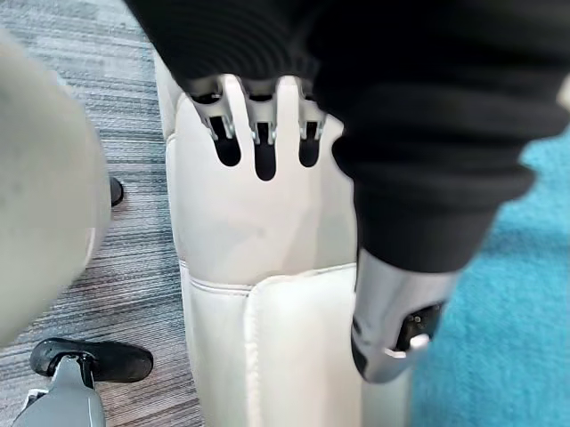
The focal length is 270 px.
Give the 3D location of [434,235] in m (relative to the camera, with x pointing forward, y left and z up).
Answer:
(0.063, -0.033, -0.003)

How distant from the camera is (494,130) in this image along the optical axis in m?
0.051

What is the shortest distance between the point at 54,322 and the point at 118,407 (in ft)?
0.680

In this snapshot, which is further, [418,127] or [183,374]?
[183,374]

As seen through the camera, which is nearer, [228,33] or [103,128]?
[228,33]

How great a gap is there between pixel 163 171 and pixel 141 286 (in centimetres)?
24.5

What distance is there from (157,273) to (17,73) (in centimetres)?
49.0

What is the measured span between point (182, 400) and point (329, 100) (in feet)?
2.332

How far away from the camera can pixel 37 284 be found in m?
0.164

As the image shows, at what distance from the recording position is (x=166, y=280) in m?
0.579

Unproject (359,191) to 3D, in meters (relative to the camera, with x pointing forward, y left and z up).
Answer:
(0.066, -0.016, 0.007)

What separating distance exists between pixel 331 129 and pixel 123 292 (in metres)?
0.523

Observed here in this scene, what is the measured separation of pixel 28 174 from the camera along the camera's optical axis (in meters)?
0.143

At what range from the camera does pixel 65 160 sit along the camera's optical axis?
6.64 inches

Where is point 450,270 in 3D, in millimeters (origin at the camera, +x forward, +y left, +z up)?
(68, -40, -13)

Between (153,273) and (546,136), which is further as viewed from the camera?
(153,273)

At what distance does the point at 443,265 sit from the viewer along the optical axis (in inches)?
2.64

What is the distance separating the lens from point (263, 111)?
0.416ft

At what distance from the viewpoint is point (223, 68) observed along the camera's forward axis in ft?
0.242

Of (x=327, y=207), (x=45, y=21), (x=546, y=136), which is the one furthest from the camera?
(x=45, y=21)

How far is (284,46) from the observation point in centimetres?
6.3

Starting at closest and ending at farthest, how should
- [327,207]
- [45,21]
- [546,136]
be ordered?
[546,136]
[327,207]
[45,21]
